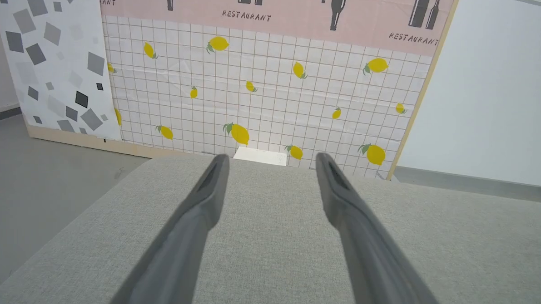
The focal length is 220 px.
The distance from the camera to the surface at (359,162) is 0.971m.
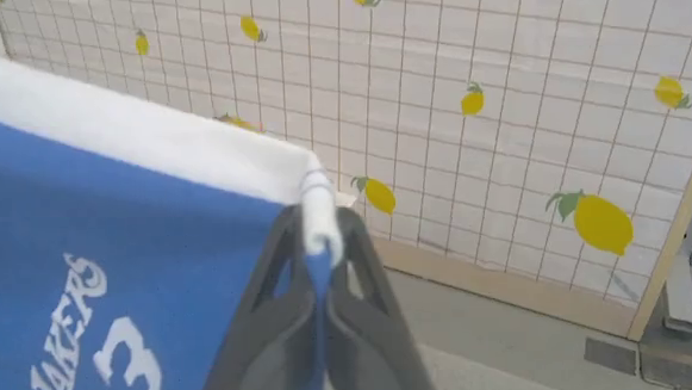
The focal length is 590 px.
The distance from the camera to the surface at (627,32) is 0.711m.
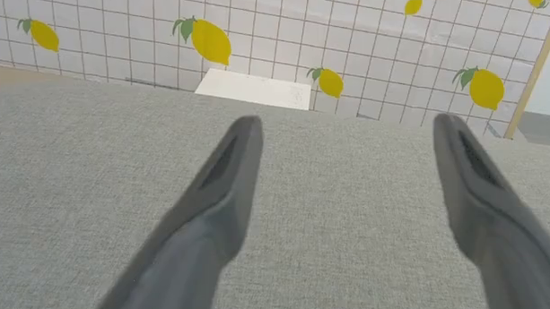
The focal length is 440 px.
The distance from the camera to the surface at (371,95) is 0.918m.
